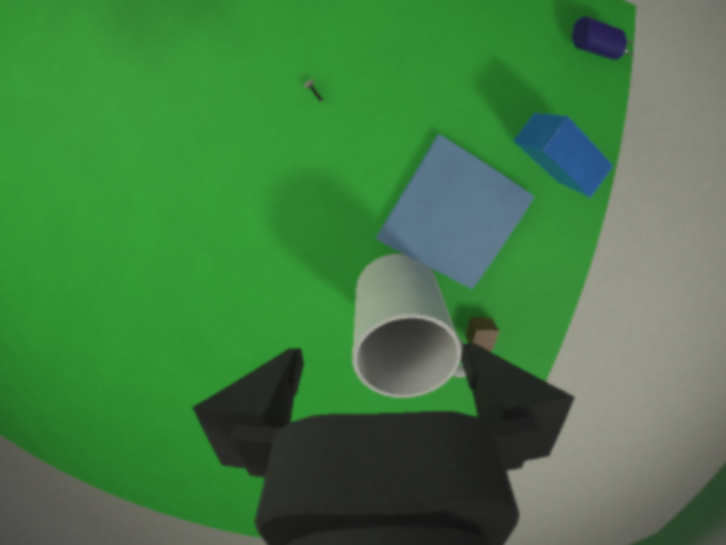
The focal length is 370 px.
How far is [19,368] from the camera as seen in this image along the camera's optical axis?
463 millimetres

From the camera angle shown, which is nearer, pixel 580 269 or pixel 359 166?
pixel 359 166

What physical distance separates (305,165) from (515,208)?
197mm

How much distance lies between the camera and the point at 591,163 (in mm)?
242

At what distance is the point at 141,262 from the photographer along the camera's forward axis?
1.170 ft

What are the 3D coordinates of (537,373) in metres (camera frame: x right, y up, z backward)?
(0.218, -0.133, -0.416)

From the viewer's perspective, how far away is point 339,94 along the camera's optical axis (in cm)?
28.4

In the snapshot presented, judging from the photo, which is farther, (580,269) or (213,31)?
(580,269)

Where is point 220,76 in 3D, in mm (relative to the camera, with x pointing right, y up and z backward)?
(-130, 171, -275)

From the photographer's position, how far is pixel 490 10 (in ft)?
0.806

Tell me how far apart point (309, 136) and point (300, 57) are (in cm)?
7.1

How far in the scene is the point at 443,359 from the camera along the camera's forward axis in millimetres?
293

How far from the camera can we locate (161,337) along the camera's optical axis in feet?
1.313

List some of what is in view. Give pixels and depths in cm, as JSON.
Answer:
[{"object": "block", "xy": [482, 332], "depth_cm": 35.6}, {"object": "tile", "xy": [455, 213], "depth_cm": 32.0}, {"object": "mug", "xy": [403, 342], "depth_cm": 34.7}, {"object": "box", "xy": [564, 151], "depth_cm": 24.0}, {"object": "charger", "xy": [599, 39], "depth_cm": 22.2}]

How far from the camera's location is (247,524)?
0.612m

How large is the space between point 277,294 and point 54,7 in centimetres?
43.1

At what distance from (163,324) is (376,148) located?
0.316m
